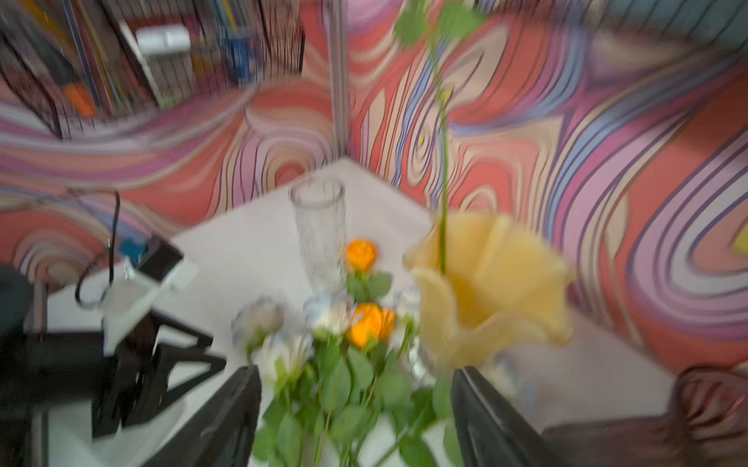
Question: how far from the orange rose @ <362, 251> are the gripper tips right now
Answer: 388 mm.

